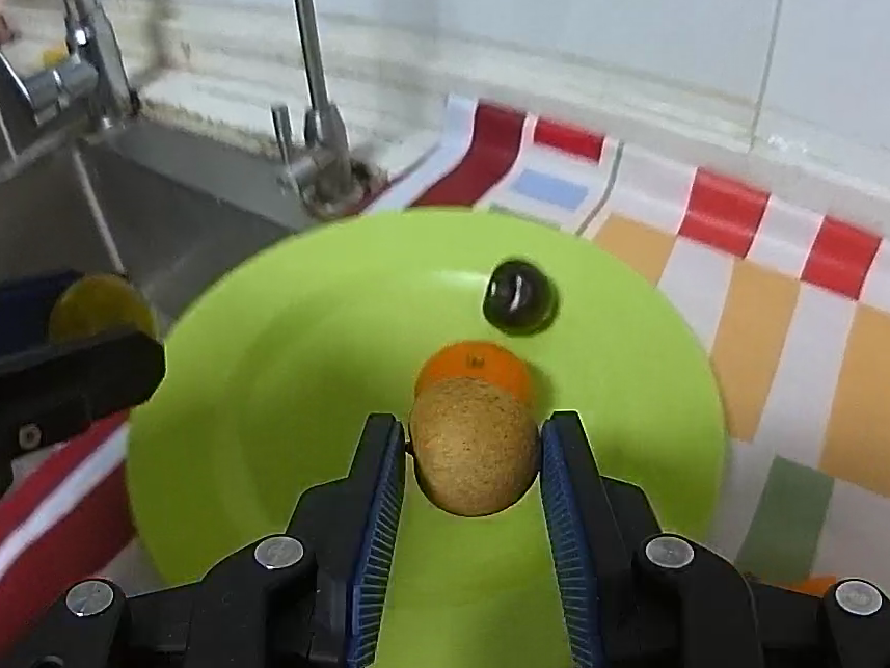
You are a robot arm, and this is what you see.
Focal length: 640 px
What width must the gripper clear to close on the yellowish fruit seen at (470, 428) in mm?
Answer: 23 mm.
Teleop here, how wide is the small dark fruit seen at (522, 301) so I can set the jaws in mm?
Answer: 30 mm.
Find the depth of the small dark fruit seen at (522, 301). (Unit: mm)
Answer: 253 mm.
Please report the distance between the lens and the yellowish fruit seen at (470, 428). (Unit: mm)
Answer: 110 mm.
